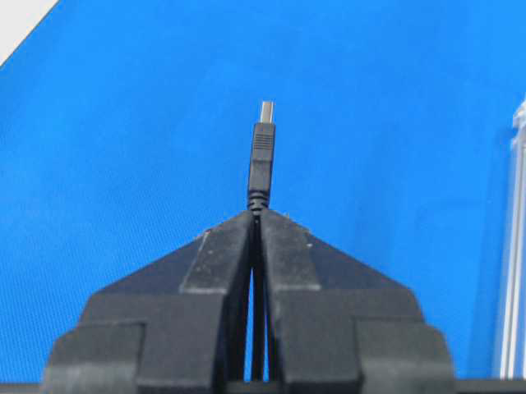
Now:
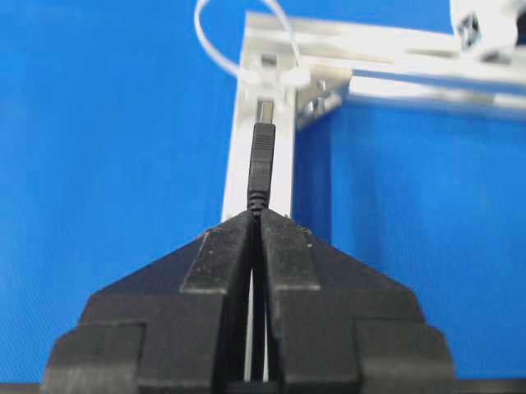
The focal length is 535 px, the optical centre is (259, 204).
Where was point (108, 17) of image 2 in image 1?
[378, 57]
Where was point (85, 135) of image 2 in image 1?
[359, 172]
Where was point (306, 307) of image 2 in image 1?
on the gripper
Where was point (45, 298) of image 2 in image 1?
hidden
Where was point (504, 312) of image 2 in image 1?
out of view
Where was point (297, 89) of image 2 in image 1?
out of view
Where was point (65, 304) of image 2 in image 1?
hidden
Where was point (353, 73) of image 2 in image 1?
out of view
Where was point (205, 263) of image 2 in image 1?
on the gripper
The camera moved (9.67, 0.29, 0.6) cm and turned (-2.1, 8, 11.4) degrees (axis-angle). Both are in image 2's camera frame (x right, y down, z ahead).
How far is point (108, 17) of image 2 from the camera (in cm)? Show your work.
Same point in image 1: (378, 57)
Lens distortion: small
Without the rotation = (378, 57) rotated by (2.1, -8, -11.4) degrees = (270, 25)
Parallax in x = 270 - 108 = 162 px
Pixels from centre = 270 - 259 = 11 px
Depth = (focal length * move right - pixels from centre * move ahead) / parallax = (535 * 9.67 - 11 * 0.6) / 162 = (5173.45 - 6.6) / 162 = 5166.85 / 162 = 31.9 cm
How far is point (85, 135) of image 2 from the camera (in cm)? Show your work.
Same point in image 1: (359, 172)
Lens distortion: small
Without the rotation = (359, 172) rotated by (2.1, -8, -11.4) degrees = (274, 141)
Parallax in x = 274 - 85 = 189 px
Pixels from centre = 274 - 259 = 15 px
Depth = (focal length * move right - pixels from centre * move ahead) / parallax = (535 * 9.67 - 15 * 0.6) / 189 = (5173.45 - 9) / 189 = 5164.45 / 189 = 27.3 cm
